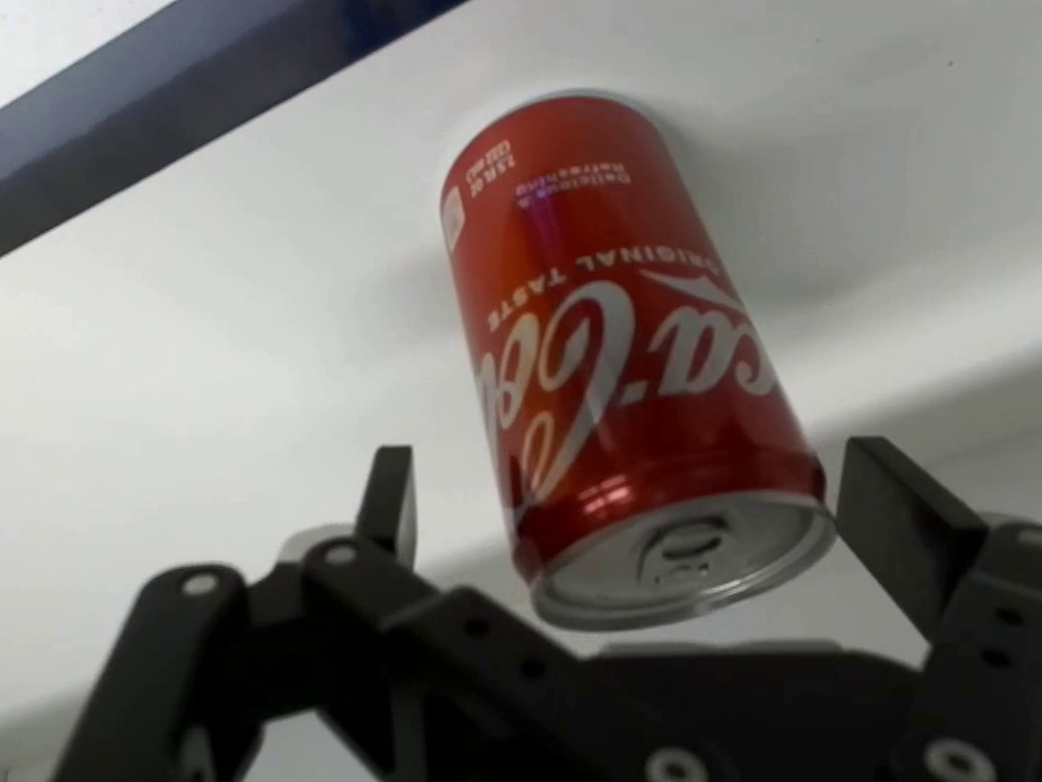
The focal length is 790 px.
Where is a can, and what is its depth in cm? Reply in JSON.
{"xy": [612, 315], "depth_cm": 14.9}
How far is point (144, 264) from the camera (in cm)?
19.3
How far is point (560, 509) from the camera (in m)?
0.138
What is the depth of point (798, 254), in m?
0.237
